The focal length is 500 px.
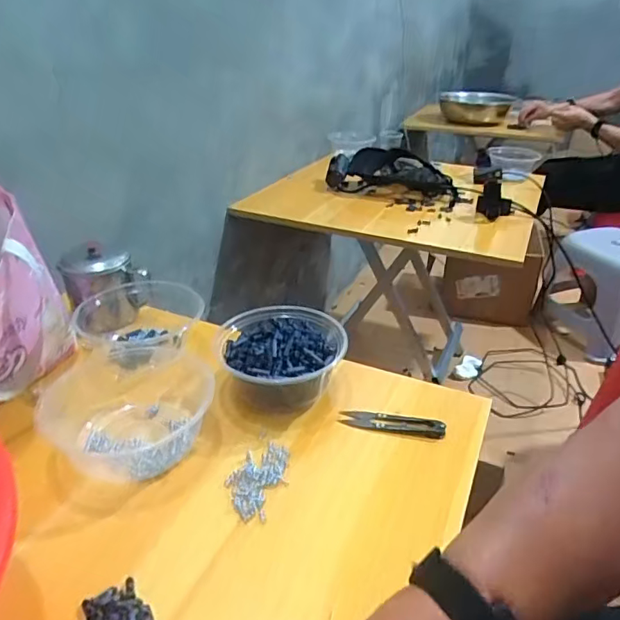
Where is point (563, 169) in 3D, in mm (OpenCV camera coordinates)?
(750, -414, 1439)

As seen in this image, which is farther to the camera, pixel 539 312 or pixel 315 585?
pixel 539 312

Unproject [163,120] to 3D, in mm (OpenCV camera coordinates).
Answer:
(-293, -383, 1030)

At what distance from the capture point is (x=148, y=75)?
36.91 inches

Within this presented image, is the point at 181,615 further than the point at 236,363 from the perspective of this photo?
No

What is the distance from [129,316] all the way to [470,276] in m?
1.045

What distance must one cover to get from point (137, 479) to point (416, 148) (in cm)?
188.8

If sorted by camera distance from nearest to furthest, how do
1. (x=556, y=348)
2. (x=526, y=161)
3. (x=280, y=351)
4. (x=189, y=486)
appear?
1. (x=189, y=486)
2. (x=280, y=351)
3. (x=526, y=161)
4. (x=556, y=348)

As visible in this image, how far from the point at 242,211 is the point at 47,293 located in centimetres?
49.9

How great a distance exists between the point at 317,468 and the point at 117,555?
6.58 inches

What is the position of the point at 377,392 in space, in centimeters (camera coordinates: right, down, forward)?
(7.2, 8.7, 52.7)

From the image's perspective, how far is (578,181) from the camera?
138.6 centimetres

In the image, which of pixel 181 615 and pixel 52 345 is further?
pixel 52 345

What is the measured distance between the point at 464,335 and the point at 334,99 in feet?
2.503

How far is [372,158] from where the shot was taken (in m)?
1.115

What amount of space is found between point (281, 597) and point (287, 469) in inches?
4.17

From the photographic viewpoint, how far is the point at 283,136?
3.835 feet

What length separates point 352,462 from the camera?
17.89 inches

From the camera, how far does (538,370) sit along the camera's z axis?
1.299 metres

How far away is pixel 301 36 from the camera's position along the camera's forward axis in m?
1.121

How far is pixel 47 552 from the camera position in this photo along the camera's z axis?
383 mm

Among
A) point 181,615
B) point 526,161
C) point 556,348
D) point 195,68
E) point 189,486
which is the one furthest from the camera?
point 556,348

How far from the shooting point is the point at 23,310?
1.584ft
